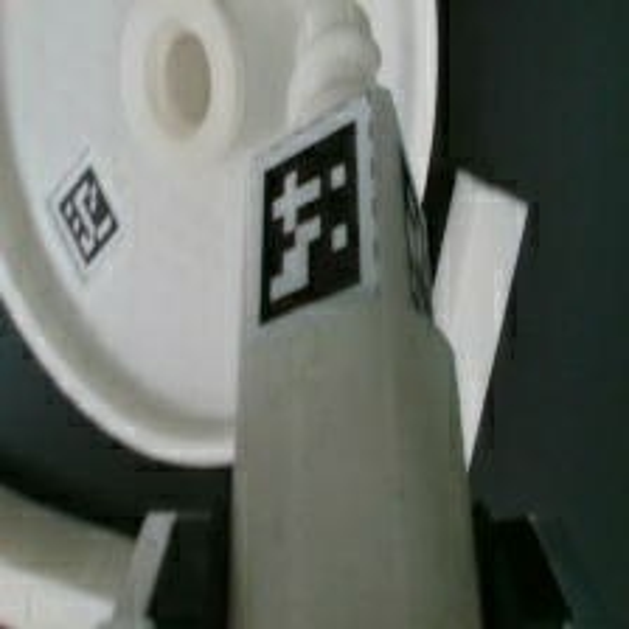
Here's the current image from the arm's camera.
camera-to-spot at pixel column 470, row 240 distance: 18.4 centimetres
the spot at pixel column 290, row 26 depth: 19.1 centimetres
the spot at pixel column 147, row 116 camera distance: 19.7 centimetres
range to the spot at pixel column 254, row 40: 19.2 centimetres
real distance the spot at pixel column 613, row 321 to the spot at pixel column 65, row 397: 27.3 centimetres
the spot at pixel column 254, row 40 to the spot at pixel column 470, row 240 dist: 10.4 centimetres
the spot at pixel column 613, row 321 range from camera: 21.9 centimetres
